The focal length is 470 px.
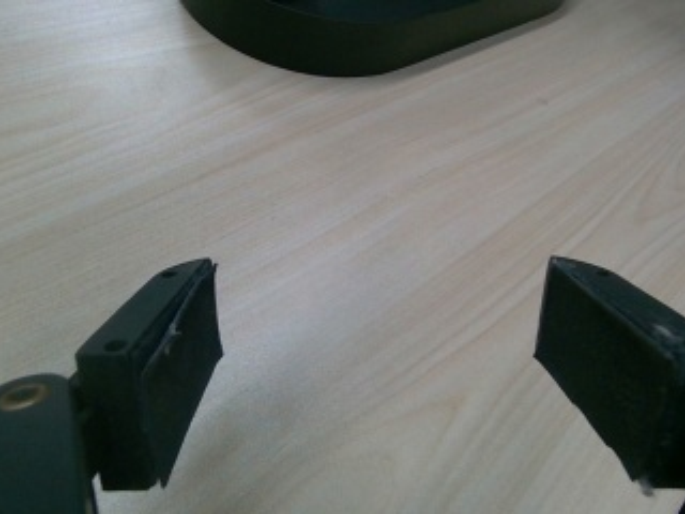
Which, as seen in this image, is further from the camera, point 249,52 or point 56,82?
point 249,52

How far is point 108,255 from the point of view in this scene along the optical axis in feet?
0.496

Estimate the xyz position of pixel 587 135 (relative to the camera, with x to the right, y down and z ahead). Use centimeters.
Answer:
(13.0, -6.4, 24.8)

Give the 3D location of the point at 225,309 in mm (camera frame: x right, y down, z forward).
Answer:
(-38, 17, 151)

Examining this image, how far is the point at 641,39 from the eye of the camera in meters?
0.322

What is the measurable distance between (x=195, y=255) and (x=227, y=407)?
0.053 m

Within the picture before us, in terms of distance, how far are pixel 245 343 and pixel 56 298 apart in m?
0.059

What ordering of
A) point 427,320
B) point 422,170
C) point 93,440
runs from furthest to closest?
1. point 422,170
2. point 427,320
3. point 93,440

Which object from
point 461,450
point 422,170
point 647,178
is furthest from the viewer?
point 647,178

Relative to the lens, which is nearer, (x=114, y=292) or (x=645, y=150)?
(x=114, y=292)

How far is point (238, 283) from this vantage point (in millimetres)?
157

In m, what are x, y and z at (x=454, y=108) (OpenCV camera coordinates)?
(0.056, -0.075, 0.234)

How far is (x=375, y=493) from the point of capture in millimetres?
132

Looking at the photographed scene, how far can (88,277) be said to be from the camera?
5.75 inches

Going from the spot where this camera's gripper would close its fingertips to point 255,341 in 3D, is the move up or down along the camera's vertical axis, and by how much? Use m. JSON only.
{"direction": "down", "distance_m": 0.019}

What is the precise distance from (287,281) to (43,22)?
163 millimetres

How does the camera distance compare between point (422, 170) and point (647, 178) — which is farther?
point (647, 178)

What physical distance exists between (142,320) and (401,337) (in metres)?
0.104

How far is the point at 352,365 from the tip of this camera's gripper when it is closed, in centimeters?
4.6

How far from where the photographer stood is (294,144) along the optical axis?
0.197 meters

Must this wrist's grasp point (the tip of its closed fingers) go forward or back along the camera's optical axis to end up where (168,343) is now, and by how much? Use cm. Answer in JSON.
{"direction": "back", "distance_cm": 4.1}

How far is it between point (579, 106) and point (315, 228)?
181 millimetres

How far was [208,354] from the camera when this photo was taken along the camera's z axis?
93mm

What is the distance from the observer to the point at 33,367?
0.129 meters

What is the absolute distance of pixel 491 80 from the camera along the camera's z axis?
25.5 centimetres

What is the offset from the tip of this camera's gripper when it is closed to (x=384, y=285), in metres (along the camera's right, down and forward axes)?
(0.008, 0.003, 0.056)
